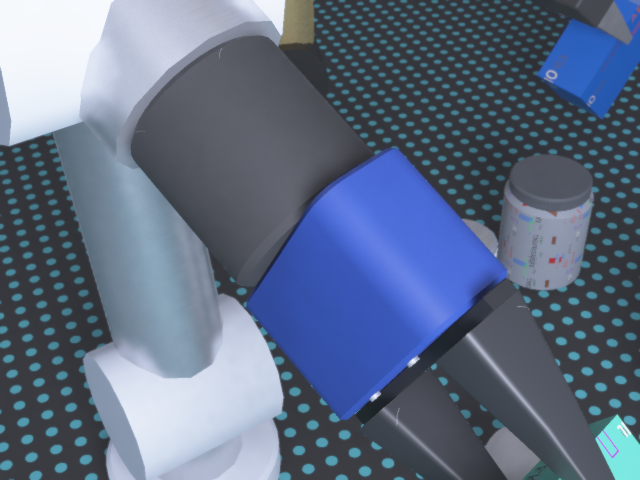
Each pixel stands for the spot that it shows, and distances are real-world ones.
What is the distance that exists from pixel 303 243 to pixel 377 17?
3.950ft

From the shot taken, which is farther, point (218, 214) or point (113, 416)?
point (113, 416)

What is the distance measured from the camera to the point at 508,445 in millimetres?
762

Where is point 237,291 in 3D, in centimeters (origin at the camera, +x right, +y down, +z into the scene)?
(-8.6, 5.4, 101.9)

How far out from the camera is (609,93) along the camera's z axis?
1.18 m

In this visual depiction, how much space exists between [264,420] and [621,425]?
444 millimetres

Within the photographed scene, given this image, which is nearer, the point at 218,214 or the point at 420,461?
the point at 218,214

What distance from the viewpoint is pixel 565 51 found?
3.753ft

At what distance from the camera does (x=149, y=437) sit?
707 millimetres

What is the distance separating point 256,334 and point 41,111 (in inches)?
15.90

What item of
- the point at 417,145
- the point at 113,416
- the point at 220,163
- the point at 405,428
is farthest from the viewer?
the point at 417,145

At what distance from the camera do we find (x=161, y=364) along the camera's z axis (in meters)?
0.71

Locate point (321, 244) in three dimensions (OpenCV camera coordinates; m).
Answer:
(0.001, 0.002, 0.343)

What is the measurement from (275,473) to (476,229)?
0.28 m

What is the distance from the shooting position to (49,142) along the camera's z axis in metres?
1.25

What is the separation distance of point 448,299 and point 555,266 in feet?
2.24

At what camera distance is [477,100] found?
4.279 feet

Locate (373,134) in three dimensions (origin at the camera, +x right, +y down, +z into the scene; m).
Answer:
(0.068, -0.134, 1.246)

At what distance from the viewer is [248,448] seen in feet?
2.67

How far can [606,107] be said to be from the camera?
1.20 metres

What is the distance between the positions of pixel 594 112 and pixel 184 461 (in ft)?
2.28

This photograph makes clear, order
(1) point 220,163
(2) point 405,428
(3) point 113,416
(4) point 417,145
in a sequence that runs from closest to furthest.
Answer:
(1) point 220,163 < (2) point 405,428 < (3) point 113,416 < (4) point 417,145
